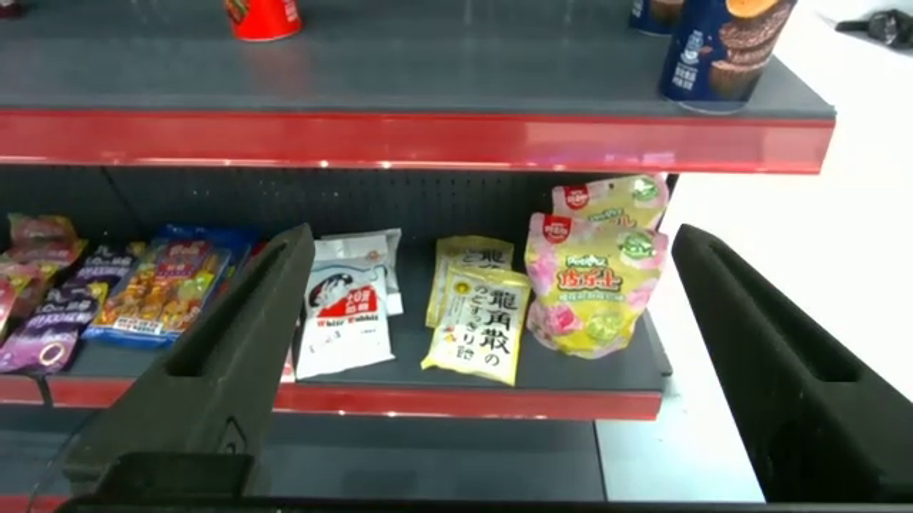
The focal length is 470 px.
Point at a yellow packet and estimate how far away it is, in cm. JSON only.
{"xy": [474, 348], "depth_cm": 66.6}
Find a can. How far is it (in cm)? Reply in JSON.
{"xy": [728, 30], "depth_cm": 29.7}
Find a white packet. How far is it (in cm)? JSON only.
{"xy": [347, 334], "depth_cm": 67.9}
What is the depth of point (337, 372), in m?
0.660
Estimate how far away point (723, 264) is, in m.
0.109
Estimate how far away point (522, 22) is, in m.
0.473
